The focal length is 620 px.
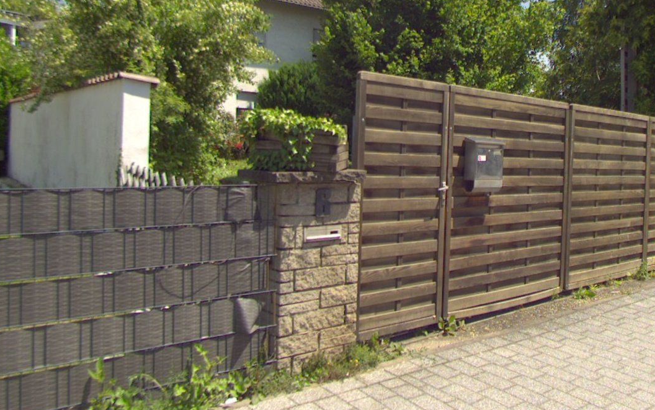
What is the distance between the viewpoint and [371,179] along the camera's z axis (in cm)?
430

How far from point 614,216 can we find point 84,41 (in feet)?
22.8

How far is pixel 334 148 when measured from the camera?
3730 mm

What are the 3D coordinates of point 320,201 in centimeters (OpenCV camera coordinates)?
(-4, -2, 383)

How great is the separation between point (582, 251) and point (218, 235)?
13.7ft

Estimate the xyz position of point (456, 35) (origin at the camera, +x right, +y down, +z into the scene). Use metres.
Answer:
(2.93, -3.69, 13.51)

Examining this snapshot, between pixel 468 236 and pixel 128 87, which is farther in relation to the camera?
pixel 128 87

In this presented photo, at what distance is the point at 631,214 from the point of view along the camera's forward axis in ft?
22.2

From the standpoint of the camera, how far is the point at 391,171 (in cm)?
442

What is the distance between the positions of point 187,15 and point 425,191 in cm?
477

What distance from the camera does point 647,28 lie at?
786 centimetres

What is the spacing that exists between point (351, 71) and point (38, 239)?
1231cm

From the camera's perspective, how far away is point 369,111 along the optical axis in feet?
13.9

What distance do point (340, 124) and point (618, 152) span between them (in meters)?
3.99

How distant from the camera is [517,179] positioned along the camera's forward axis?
5.32 meters

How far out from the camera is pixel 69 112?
8.76 meters

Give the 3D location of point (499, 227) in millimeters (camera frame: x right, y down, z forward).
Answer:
(1484, 191, 5218)

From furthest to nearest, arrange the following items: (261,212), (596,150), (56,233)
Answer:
(596,150)
(261,212)
(56,233)

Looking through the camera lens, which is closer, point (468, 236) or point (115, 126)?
point (468, 236)

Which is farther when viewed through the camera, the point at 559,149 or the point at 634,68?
the point at 634,68

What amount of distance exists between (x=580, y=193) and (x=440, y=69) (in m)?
8.85

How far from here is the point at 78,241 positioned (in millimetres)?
3070

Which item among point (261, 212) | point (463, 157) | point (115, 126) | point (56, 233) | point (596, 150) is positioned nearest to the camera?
point (56, 233)
